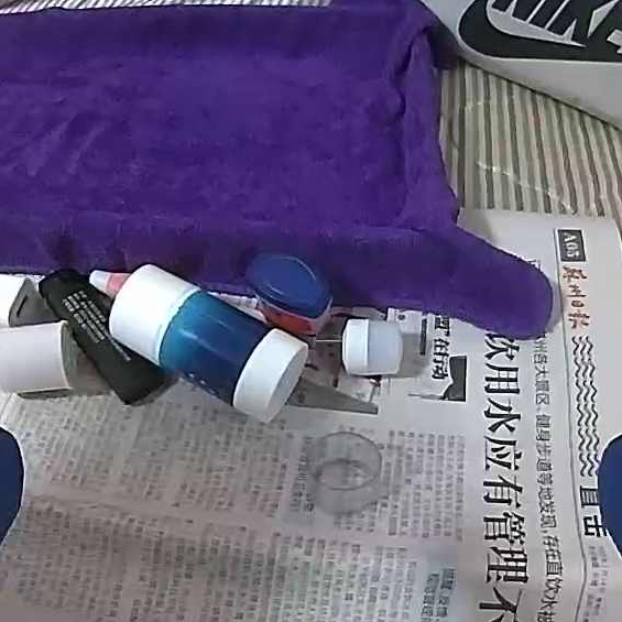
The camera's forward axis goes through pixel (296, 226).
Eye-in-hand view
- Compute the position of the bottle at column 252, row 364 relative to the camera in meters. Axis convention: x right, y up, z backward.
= -0.022, -0.047, -0.247
